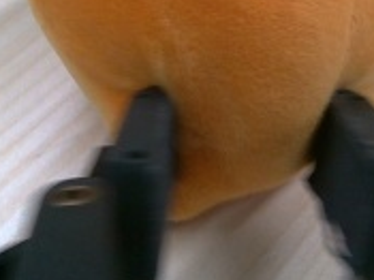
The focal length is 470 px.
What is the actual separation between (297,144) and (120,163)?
39mm

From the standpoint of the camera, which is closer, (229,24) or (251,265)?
(229,24)

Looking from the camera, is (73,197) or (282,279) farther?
(282,279)

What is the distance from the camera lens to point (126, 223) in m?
0.08

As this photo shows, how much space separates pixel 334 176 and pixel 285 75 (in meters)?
0.02

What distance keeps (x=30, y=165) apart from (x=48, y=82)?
0.03 meters

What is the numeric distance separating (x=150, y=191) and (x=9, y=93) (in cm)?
10.0

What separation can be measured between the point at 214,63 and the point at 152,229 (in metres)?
0.03

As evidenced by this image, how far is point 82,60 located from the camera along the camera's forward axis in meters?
0.09

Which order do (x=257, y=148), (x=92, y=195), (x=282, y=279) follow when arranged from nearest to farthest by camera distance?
(x=92, y=195) → (x=257, y=148) → (x=282, y=279)

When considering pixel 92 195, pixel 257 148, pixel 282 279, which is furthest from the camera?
pixel 282 279

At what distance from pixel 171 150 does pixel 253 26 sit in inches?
1.08

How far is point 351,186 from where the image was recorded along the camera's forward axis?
80 millimetres

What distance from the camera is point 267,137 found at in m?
0.09

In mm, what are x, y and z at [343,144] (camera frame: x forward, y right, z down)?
(82, 28, 1)

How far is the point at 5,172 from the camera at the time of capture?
0.462ft

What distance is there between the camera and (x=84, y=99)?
0.15 meters

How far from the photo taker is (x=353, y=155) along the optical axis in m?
0.08

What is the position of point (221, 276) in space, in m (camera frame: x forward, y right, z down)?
(0.125, 0.009, 0.036)

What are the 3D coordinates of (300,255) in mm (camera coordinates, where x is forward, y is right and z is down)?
(128, 31, 31)

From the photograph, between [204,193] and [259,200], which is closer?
[204,193]

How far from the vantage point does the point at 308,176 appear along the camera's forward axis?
0.10 m

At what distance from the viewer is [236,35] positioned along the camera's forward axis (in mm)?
76
